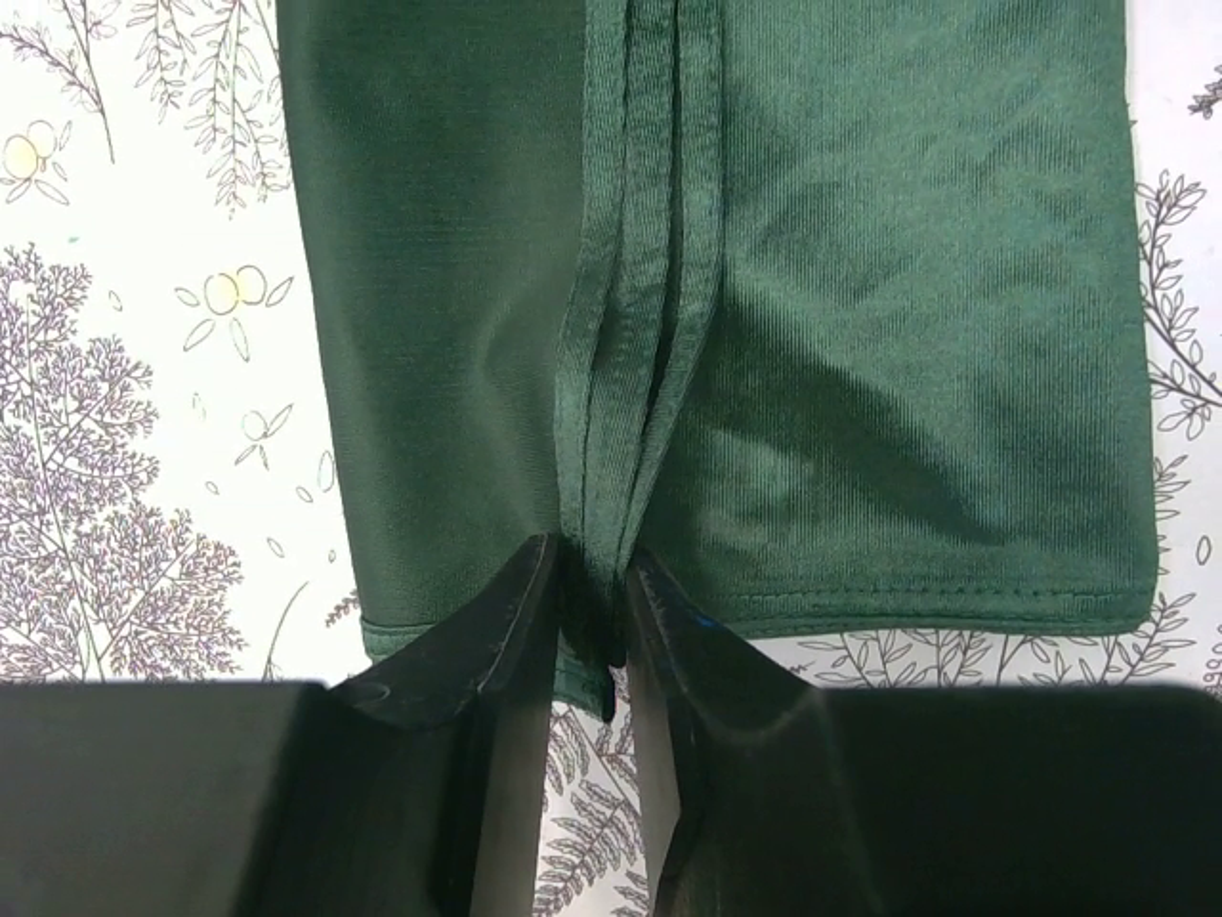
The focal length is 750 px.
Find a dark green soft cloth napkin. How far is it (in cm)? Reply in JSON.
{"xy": [753, 291], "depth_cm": 14.8}
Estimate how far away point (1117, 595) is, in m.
0.146
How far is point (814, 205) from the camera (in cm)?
14.6
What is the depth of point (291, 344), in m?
0.173
